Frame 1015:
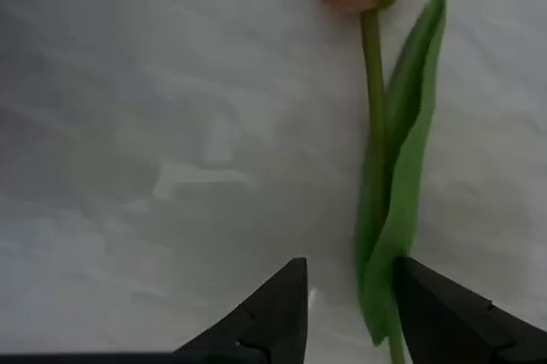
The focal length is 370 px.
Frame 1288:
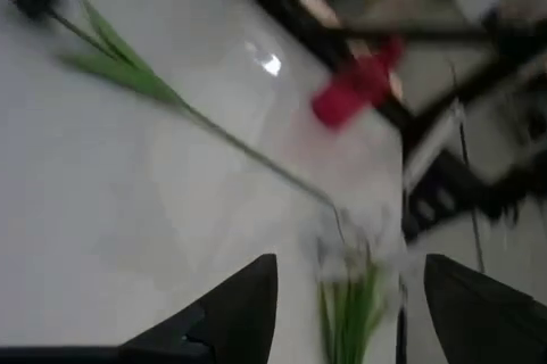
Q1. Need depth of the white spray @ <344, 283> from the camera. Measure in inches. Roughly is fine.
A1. 14

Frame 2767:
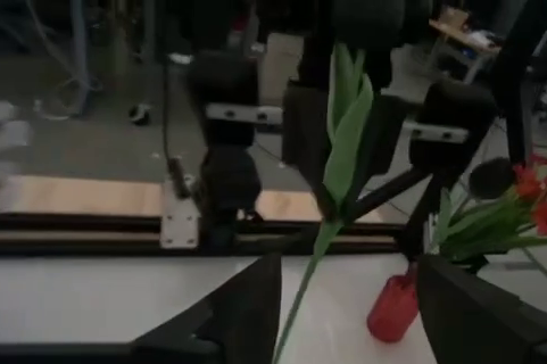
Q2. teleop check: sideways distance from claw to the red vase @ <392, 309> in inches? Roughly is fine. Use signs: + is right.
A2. +4

